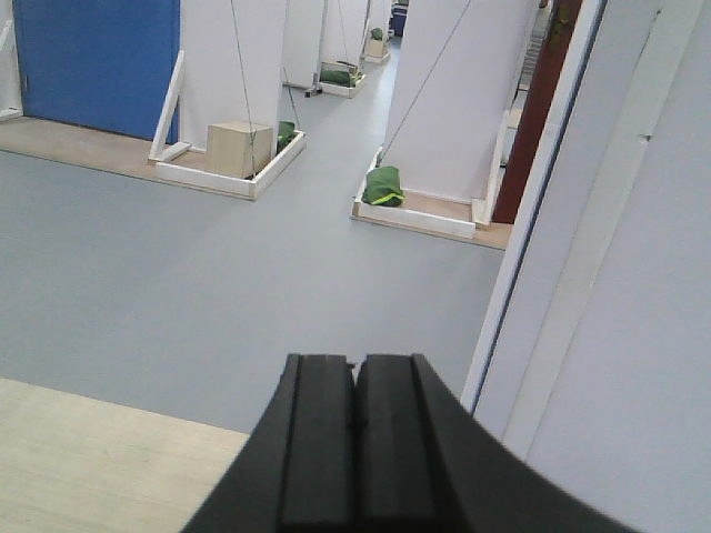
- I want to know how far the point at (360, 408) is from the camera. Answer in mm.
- The point at (360, 408) sits about 96 mm away.
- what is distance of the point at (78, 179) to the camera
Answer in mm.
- The camera is 2755 mm from the point at (78, 179).
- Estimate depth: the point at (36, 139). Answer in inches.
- About 125 in from the camera.
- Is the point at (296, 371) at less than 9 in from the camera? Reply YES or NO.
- YES
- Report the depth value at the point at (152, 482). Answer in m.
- 1.21 m, roughly.
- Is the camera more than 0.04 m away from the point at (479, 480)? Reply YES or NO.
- YES
